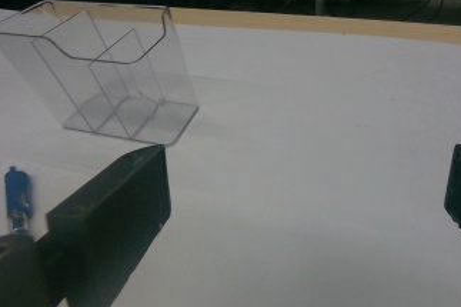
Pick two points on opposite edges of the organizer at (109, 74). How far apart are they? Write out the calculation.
Real span ~ 11.2 cm
Edge pixels: (89, 131), (94, 5)
Span in pixels = sqrt((94 - 89)**2 + (131 - 5)**2) = 126 px
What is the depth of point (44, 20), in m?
0.27
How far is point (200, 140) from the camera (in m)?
0.28
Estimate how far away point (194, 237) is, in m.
0.21
